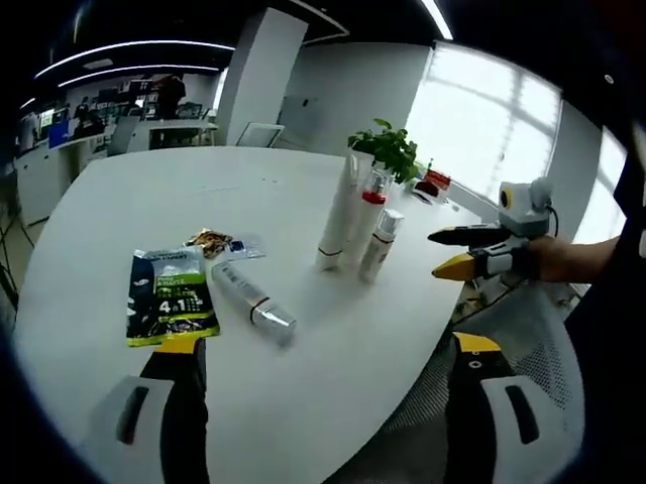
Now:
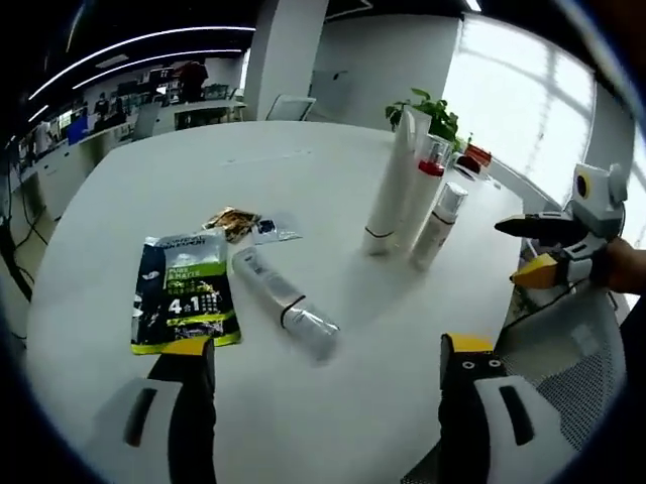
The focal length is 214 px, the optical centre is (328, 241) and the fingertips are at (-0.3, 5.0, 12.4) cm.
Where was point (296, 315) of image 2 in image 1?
[263, 311]
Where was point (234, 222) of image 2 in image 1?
[210, 241]
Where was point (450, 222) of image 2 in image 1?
[389, 241]
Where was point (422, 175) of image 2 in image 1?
[365, 204]
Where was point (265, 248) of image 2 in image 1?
[237, 263]
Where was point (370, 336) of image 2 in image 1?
[324, 332]
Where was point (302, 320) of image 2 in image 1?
[266, 316]
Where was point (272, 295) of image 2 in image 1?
[244, 297]
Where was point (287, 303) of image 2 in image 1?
[255, 302]
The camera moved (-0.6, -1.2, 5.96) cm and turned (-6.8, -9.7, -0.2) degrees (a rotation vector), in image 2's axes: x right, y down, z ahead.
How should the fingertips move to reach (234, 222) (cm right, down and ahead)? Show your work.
Match in image 1: (210, 241)
Lens distortion: too large to triangulate
Depth by eye ≈ 27.6 cm
Right of the camera ≈ -13.0 cm
Down from the camera ≈ -2.7 cm
From the fingertips = (right, down, depth) - fingertips = (-13.0, -2.7, 27.6) - (-0.3, 5.0, 12.4) = (-12.7, -7.7, 15.2) cm
Would closing now pinch that exact spot? no
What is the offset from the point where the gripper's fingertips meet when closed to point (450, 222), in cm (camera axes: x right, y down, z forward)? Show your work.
Match in image 1: (389, 241)
Lens distortion: too large to triangulate
Depth by eye ≈ 22.1 cm
Right of the camera ≈ 14.4 cm
Down from the camera ≈ -2.3 cm
From the fingertips = (right, down, depth) - fingertips = (14.4, -2.3, 22.1) - (-0.3, 5.0, 12.4) = (14.7, -7.3, 9.7) cm
Would closing now pinch that exact spot? no
